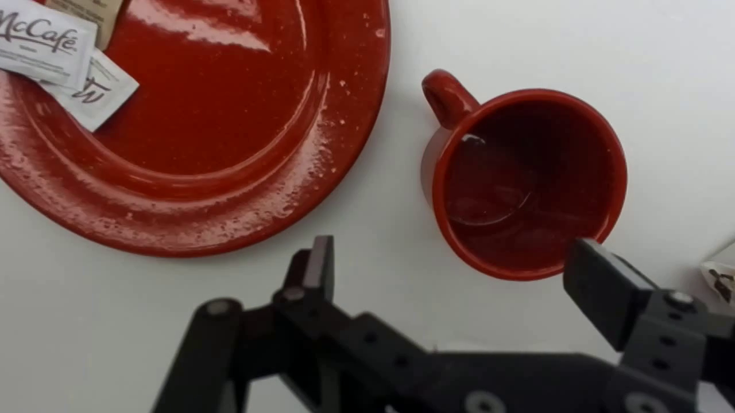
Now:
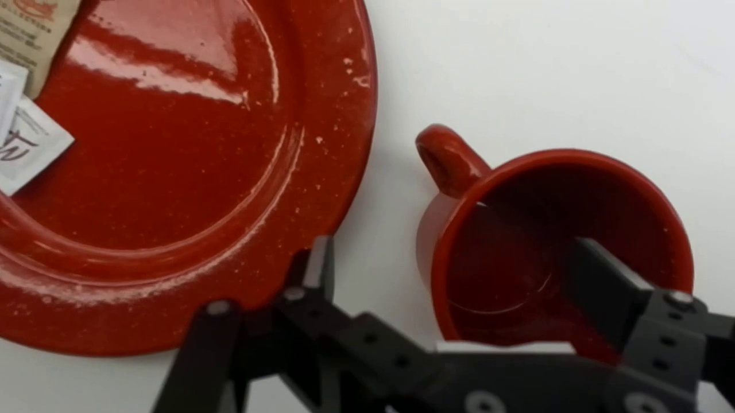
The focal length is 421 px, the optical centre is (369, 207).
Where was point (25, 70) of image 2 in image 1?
[94, 25]
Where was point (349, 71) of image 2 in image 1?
[367, 24]
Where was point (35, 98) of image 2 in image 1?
[105, 50]
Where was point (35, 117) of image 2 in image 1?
[106, 66]
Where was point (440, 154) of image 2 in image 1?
[441, 94]
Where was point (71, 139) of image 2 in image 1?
[136, 84]
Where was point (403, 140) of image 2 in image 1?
[410, 81]
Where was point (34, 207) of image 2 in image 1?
[111, 141]
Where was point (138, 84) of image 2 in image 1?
[188, 36]
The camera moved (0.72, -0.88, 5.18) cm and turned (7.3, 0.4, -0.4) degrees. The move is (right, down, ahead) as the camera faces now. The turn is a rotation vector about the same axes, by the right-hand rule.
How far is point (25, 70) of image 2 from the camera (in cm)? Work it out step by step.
In image 1: (94, 25)
Lens distortion: small
With the camera's turn undone = (94, 25) rotated by (-7.3, -0.4, 0.4) degrees = (103, 83)
Disparity in x = 103 - 25 = 78 px
Pixels from centre = 103 - 369 = -266 px
Depth = (focal length * move right - pixels from centre * move ahead) / disparity = (421 * 0.72 - (-266) * 5.18) / 78 = (303.12 - (-1377.88)) / 78 = 1681 / 78 = 21.6 cm
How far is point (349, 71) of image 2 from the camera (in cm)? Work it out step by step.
In image 1: (367, 24)
Lens distortion: small
With the camera's turn undone = (367, 24) rotated by (-7.3, -0.4, 0.4) degrees = (365, 85)
Disparity in x = 365 - 349 = 16 px
Pixels from centre = 365 - 369 = -4 px
Depth = (focal length * move right - pixels from centre * move ahead) / disparity = (421 * 0.72 - (-4) * 5.18) / 16 = (303.12 - (-20.72)) / 16 = 323.84 / 16 = 20.2 cm
